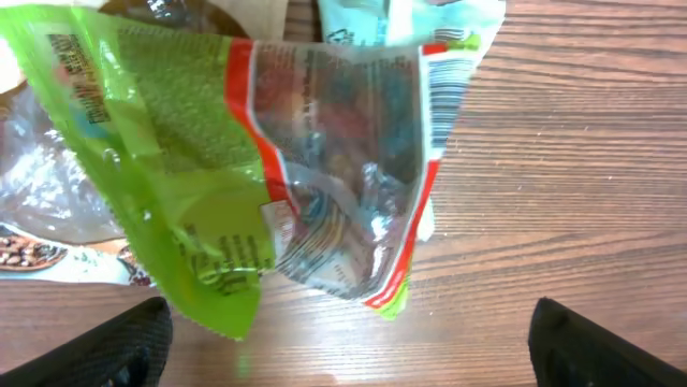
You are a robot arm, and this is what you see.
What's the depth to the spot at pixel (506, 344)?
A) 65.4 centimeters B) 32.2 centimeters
B) 32.2 centimeters
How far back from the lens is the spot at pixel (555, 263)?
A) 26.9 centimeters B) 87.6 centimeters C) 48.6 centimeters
A) 26.9 centimeters
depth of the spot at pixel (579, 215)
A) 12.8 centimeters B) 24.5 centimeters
B) 24.5 centimeters
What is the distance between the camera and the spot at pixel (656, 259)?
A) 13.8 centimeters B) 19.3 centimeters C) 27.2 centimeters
C) 27.2 centimeters
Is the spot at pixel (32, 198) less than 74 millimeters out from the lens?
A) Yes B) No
B) No
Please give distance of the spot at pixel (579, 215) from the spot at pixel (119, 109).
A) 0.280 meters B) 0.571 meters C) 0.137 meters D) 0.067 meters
A) 0.280 meters
